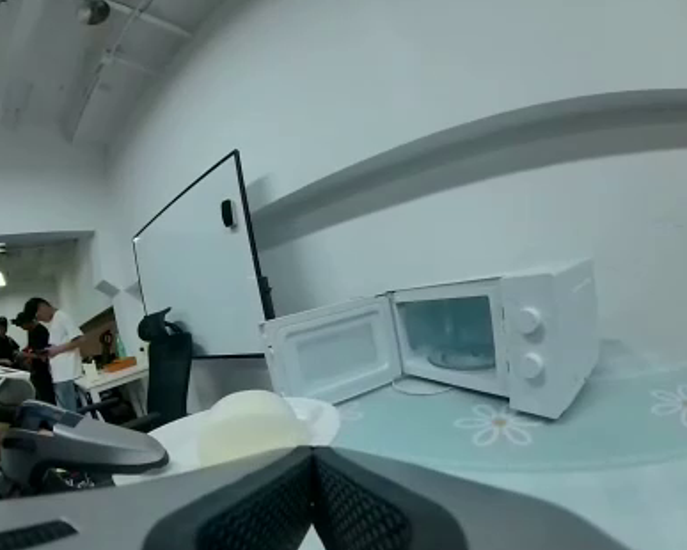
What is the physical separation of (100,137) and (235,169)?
2663 mm

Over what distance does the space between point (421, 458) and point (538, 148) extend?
3.410ft

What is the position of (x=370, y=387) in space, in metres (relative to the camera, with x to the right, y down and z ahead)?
(0.078, 0.306, 0.694)

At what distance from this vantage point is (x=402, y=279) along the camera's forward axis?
107.6cm

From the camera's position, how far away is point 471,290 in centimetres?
53.4

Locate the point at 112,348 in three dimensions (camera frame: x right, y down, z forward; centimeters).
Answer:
(-248.4, 74.3, 220.3)

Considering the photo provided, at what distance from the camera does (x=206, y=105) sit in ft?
4.53

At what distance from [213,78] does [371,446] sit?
1.95 m

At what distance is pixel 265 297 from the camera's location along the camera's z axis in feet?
3.44

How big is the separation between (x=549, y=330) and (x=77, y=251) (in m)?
4.35

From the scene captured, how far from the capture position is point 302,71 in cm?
107.5

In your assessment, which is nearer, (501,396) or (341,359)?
(501,396)

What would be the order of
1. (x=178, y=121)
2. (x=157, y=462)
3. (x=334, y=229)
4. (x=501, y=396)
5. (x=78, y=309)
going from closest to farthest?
1. (x=157, y=462)
2. (x=501, y=396)
3. (x=334, y=229)
4. (x=178, y=121)
5. (x=78, y=309)

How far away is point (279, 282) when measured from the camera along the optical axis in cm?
135.4

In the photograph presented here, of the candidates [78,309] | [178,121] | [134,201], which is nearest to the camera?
[178,121]

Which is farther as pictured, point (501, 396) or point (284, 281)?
point (284, 281)

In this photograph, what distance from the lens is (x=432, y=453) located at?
38.8cm

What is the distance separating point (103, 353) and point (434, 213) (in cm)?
335.6

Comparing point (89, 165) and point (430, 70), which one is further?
point (89, 165)

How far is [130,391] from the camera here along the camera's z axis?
2.05 m

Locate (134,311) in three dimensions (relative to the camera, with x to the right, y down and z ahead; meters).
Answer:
(-1.868, 0.286, 1.962)

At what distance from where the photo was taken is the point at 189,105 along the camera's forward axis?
1467 mm

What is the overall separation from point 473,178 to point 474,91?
0.30 m
